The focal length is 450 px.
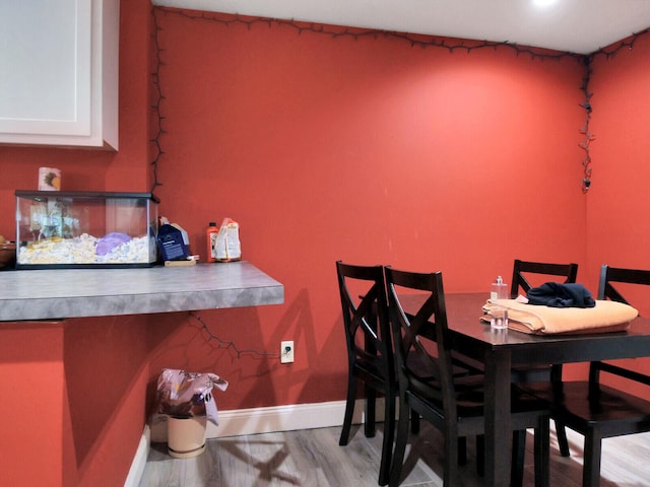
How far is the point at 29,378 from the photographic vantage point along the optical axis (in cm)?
100

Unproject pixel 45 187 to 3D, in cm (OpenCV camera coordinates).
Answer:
(-117, -24, 187)

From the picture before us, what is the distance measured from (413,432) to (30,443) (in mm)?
1894

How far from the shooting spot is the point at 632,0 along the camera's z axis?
225cm

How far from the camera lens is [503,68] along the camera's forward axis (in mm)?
2775

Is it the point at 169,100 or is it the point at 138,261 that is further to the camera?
the point at 169,100

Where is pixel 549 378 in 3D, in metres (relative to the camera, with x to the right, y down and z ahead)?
(1.06, 0.64, 2.10)

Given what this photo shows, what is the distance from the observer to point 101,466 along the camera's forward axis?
4.39 feet

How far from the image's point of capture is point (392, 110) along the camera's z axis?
8.56 ft

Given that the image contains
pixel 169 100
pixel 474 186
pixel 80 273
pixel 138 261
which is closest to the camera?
pixel 80 273

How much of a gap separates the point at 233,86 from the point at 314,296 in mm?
1224

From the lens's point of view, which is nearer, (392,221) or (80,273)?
(80,273)

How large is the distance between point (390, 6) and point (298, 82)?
0.61 metres

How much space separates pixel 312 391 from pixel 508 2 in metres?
2.29

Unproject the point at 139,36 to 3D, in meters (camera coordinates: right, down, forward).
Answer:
(-0.87, -0.98, 2.11)

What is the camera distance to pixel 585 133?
2.93m

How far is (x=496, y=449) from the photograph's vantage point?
1415 mm

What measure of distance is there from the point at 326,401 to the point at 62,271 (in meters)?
1.52

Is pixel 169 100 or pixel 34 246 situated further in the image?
pixel 169 100

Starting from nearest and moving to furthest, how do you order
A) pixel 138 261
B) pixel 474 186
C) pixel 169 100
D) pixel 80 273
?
pixel 80 273 → pixel 138 261 → pixel 169 100 → pixel 474 186

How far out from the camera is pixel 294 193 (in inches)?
97.5

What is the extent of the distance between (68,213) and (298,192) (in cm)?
112

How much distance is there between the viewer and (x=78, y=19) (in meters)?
1.73
